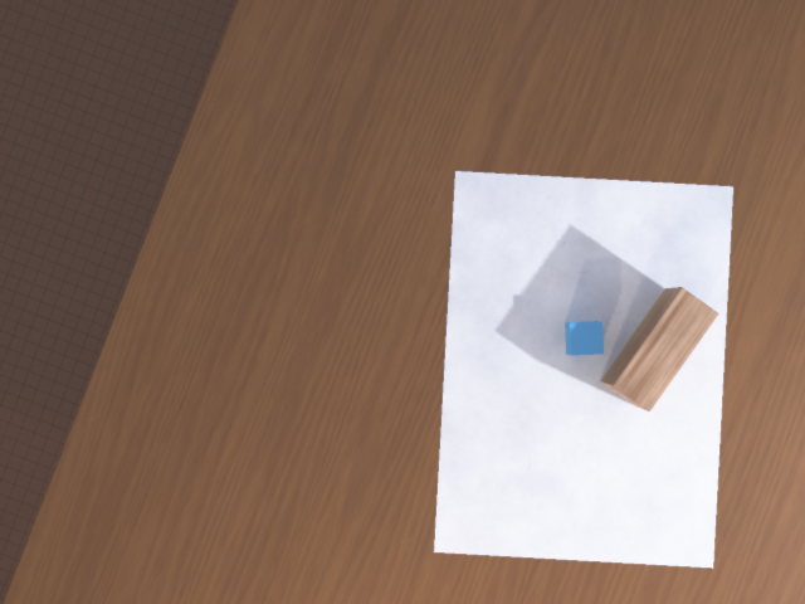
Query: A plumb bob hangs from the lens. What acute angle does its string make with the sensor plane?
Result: Approx. 89 degrees.
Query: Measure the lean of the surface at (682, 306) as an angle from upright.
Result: Approx. 90 degrees.
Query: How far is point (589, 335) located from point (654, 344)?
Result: Approx. 61 mm.
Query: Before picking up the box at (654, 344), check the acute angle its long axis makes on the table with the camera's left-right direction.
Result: Approx. 55 degrees.
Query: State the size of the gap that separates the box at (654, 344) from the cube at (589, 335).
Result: Approx. 17 mm.
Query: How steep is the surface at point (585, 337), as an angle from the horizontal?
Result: Approx. 0 degrees.
